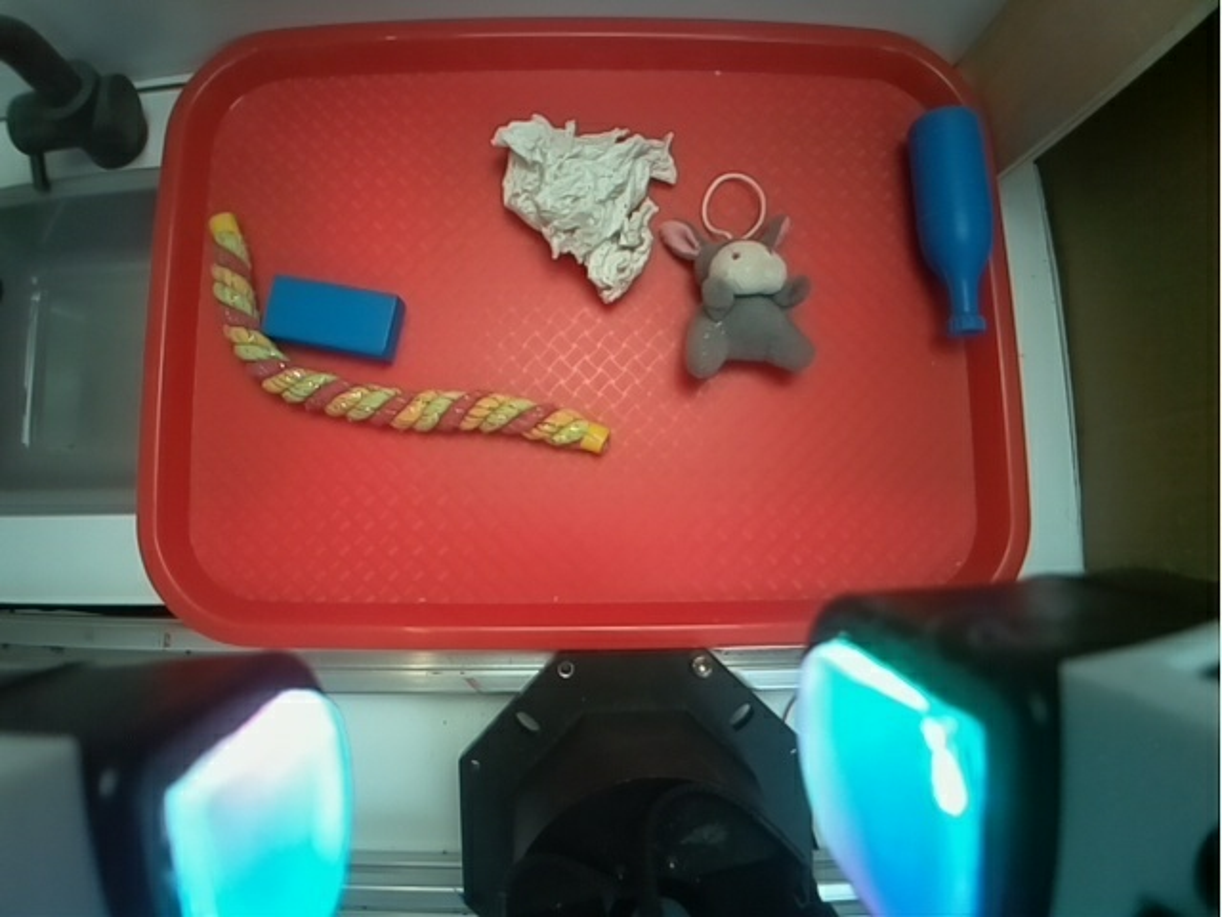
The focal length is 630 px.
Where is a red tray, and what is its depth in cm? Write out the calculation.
Location: (571, 554)
Endpoints: (147, 335), (1012, 335)
Apparent size = 1012 - 147 = 865 px
Real size ~ 39.7 cm
Distance from the camera = focal length * real size / apparent size = 630 * 39.7 / 865 = 28.9 cm
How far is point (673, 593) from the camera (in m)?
0.284
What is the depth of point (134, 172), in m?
0.299
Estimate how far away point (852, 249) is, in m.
0.296
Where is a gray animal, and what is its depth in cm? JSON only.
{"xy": [741, 302], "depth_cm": 26.7}
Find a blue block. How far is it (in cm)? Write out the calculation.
Location: (333, 318)
Endpoints: (265, 305), (400, 330)
Apparent size = sqrt((400 - 265)**2 + (330 - 305)**2) = 137 px
Real size ~ 6.4 cm
Distance from the camera = focal length * real size / apparent size = 630 * 6.4 / 137 = 29.4 cm
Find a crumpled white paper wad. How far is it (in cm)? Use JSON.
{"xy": [581, 193], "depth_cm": 27.2}
